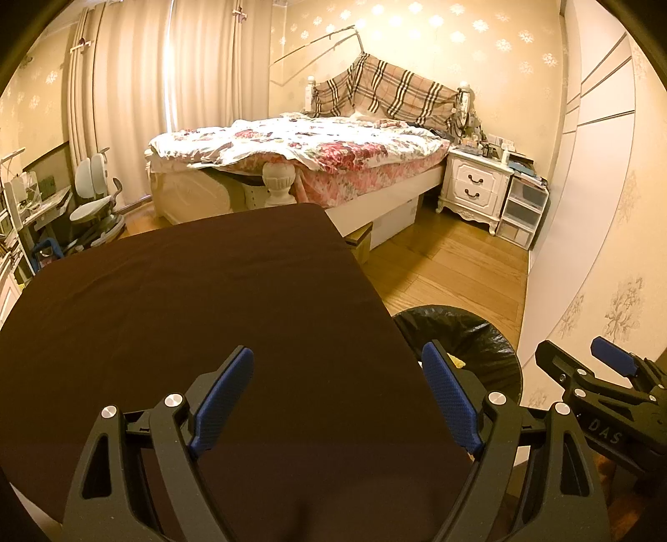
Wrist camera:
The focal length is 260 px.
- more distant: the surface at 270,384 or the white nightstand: white nightstand
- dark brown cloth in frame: yes
